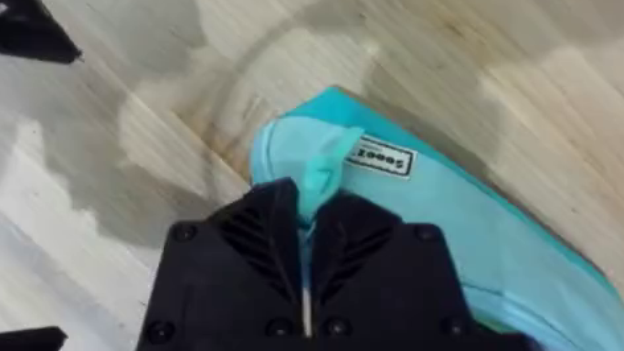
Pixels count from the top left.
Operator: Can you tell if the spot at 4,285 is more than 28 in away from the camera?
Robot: no
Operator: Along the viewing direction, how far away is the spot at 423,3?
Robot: 10.1 in.
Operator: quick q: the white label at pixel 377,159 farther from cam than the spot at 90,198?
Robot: no
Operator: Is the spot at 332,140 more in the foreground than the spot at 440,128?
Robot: yes
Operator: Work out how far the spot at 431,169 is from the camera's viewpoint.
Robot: 8.6 in or so.
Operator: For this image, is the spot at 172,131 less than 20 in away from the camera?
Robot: yes
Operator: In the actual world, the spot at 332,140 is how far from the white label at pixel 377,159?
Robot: ~0.9 in
